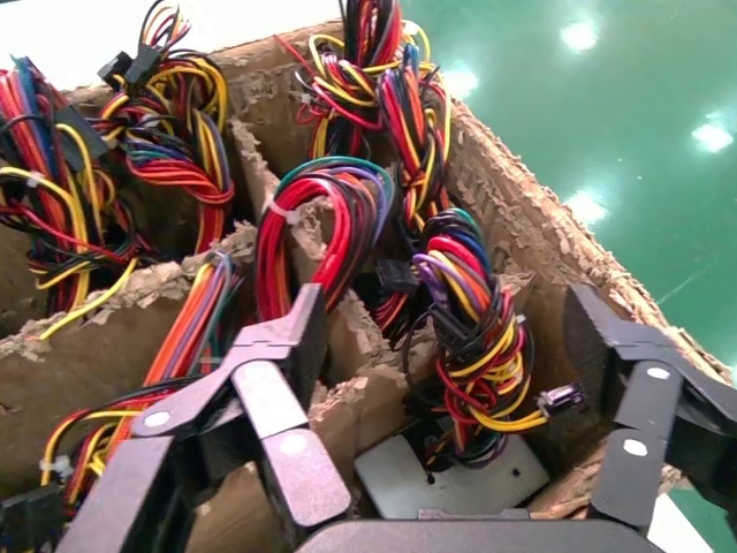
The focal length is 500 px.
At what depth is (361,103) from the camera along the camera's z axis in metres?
0.229

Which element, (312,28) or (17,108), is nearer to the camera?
(17,108)

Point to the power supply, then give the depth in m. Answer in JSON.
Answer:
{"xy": [450, 479], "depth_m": 0.232}

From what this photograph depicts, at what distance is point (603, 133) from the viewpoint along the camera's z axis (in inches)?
57.55

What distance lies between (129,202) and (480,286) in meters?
0.176

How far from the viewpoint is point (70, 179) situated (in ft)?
0.701

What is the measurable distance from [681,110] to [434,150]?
168.7 centimetres

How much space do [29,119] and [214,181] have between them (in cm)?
7.1

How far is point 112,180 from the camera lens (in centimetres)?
23.5

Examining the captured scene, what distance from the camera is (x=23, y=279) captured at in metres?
0.273

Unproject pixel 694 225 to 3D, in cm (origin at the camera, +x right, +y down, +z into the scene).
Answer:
(87.5, -13.8, 126.8)

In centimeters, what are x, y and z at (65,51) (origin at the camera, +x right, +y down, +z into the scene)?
(-37.5, -28.0, 65.8)

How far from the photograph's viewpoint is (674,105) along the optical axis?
1.519 meters

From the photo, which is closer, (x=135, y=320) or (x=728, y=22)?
(x=135, y=320)

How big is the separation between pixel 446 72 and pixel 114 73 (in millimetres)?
1553

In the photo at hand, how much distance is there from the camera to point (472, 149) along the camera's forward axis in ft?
0.719

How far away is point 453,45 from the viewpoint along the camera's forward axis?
1.696 metres

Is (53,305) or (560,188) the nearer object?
(53,305)
